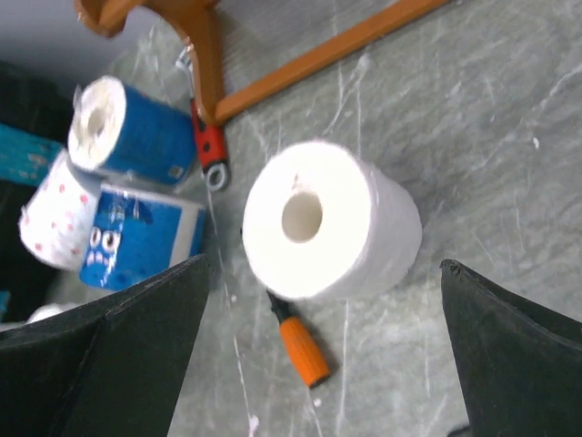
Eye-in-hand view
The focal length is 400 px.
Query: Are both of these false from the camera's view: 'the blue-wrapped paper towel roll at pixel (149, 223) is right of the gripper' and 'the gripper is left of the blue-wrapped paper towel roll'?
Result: yes
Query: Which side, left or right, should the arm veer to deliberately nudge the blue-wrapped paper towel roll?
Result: left
